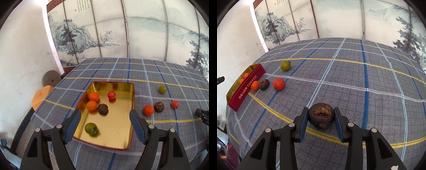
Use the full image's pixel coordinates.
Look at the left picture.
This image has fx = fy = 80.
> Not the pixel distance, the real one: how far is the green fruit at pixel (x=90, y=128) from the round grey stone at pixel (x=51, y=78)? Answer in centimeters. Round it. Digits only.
161
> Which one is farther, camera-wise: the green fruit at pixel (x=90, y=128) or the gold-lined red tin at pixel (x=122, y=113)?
gold-lined red tin
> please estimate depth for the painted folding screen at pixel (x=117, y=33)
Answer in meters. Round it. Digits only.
0.81
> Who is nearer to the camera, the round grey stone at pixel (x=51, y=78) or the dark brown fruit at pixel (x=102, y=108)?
dark brown fruit
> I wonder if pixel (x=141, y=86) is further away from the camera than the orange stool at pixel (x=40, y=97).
No
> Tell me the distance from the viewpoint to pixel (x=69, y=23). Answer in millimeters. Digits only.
921
